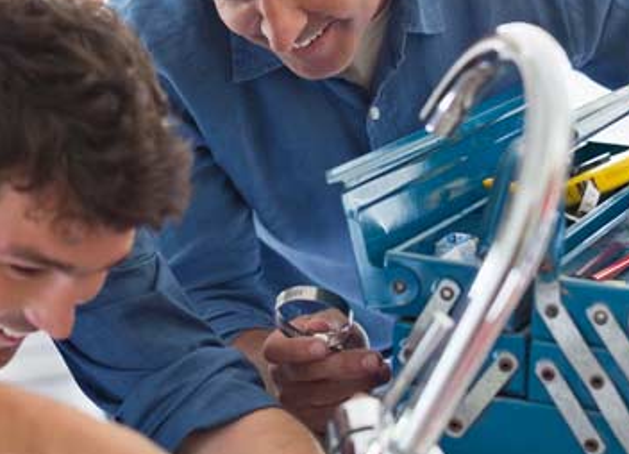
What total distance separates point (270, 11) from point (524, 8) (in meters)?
0.35

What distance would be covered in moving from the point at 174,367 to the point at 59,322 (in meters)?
0.23

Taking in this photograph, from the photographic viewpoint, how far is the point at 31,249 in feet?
3.44

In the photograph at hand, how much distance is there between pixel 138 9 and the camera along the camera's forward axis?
5.30ft

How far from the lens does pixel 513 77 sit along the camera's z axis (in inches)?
61.5

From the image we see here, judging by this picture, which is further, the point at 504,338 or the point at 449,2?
the point at 449,2

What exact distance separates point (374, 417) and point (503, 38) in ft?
0.74

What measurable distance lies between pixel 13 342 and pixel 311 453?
0.24 meters

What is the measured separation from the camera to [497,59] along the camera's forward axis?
948 millimetres

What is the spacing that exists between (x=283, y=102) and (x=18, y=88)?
1.91 feet

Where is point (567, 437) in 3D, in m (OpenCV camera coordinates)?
(0.17, 0.14, 1.15)

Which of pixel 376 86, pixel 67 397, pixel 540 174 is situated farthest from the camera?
pixel 67 397

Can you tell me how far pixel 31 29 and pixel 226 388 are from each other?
1.15ft

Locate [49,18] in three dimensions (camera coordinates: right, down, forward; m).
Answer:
(-0.17, -0.13, 1.07)

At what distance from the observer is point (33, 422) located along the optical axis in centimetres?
92

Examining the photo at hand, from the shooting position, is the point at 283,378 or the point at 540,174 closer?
the point at 540,174

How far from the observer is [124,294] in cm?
131

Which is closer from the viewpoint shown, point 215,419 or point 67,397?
point 215,419

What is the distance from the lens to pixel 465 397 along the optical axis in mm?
1166

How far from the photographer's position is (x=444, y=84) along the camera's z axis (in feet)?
3.10

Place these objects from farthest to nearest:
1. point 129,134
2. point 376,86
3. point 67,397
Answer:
point 67,397
point 376,86
point 129,134

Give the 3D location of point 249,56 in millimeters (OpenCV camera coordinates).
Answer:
(-61, -160, 1577)

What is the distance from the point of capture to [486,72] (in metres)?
0.93
